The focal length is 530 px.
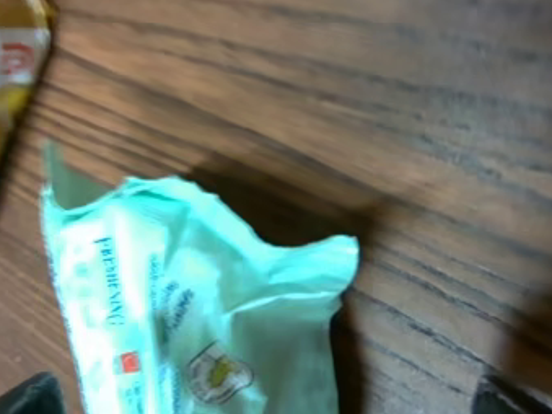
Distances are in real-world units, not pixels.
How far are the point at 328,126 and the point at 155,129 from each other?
47 millimetres

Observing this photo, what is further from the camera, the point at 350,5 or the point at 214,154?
the point at 214,154

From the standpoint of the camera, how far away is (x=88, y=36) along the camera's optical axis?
136mm

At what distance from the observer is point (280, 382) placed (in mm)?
105

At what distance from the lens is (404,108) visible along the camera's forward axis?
101mm

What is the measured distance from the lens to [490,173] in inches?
3.78

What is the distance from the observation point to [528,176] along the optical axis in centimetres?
9.3

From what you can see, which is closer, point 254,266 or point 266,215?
point 254,266

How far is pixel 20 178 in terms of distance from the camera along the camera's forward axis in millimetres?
166

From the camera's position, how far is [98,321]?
0.10m

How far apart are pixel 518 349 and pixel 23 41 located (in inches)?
5.27

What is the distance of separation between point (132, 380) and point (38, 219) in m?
0.09

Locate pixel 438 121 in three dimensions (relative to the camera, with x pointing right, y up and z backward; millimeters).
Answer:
(30, 16, -98)

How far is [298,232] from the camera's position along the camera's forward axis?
11.9 cm

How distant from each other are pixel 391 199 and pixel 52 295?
121 millimetres

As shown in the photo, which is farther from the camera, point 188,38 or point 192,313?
point 188,38

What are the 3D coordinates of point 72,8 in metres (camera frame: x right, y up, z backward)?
(-0.053, 0.052, -0.136)

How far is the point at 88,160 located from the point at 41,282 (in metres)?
0.05

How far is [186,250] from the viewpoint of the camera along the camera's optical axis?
3.92 inches

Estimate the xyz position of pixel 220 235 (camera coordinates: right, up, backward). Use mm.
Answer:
(-11, -5, -101)
